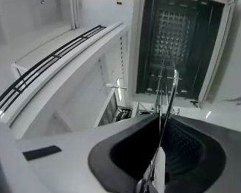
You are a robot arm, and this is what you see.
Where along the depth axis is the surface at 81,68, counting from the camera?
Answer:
2.372 m
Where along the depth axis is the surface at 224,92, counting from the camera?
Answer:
0.218 m
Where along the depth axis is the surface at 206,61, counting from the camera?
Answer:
0.265 m
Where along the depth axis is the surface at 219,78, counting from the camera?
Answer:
0.243 m
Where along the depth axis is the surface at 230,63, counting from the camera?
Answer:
0.181 m
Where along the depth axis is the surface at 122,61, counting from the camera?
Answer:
5.473 m
